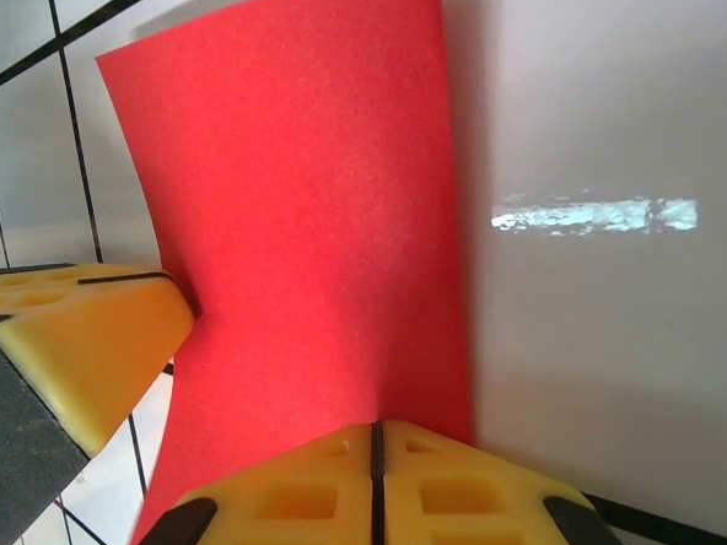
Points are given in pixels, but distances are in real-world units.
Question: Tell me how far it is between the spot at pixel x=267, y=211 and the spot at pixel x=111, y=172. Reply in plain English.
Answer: The Euclidean distance from the spot at pixel x=267, y=211 to the spot at pixel x=111, y=172 measures 7.5cm.

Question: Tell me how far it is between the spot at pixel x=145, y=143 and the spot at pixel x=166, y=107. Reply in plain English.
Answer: The Euclidean distance from the spot at pixel x=145, y=143 to the spot at pixel x=166, y=107 measures 1.4cm.

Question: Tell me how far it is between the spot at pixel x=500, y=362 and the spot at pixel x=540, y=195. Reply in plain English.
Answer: The Euclidean distance from the spot at pixel x=500, y=362 to the spot at pixel x=540, y=195 measures 2.7cm.

